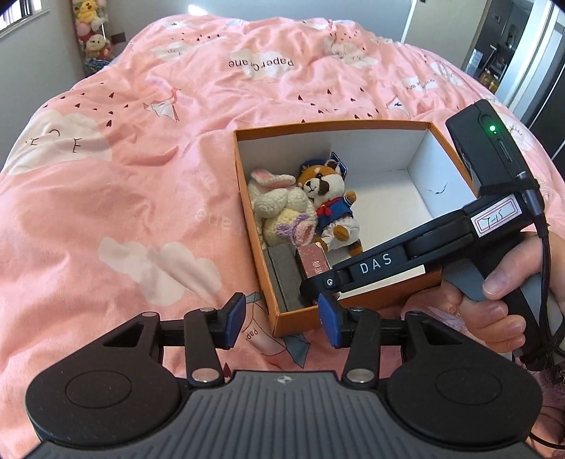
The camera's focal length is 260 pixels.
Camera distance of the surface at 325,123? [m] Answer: Roughly 0.310 meters.
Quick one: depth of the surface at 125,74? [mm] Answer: 477 millimeters.
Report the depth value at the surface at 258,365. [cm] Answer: Roughly 23.2 centimeters from the viewpoint.
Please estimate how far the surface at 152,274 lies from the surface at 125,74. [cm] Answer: That's roughly 55.7 centimeters.
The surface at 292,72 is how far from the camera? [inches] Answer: The depth is 22.4 inches.
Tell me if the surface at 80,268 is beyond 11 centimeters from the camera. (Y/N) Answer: Y
